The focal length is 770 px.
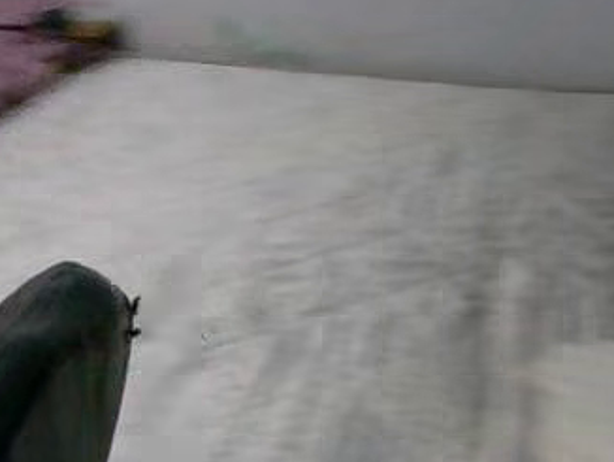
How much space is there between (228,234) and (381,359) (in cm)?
26.6

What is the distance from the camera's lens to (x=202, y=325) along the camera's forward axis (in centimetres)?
72.5

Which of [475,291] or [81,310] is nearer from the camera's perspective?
[81,310]

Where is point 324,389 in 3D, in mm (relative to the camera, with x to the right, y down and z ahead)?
(15, 134, 644)

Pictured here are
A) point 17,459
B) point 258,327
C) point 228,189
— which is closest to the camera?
point 17,459

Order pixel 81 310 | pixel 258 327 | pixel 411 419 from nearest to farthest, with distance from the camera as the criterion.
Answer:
pixel 81 310
pixel 411 419
pixel 258 327

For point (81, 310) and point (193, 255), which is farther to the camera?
point (193, 255)

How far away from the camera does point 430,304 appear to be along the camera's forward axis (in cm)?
74.3

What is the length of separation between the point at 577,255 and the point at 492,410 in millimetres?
261

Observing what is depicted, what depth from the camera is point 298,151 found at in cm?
104.5

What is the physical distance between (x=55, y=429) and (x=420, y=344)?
2.078 feet

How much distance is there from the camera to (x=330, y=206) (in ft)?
2.99

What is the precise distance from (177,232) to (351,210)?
0.20 m

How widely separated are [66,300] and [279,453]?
522 millimetres

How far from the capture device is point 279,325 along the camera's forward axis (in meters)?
0.72

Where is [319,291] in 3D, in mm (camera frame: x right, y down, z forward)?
(12, 61, 768)

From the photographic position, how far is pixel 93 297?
3.61 inches

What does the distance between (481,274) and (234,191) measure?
33.0 cm

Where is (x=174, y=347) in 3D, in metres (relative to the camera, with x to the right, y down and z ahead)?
(-0.121, 0.107, 0.698)

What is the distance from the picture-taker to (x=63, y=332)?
7.9 cm

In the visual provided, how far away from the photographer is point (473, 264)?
2.620 ft

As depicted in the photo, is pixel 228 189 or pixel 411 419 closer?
pixel 411 419

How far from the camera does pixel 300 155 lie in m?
1.04
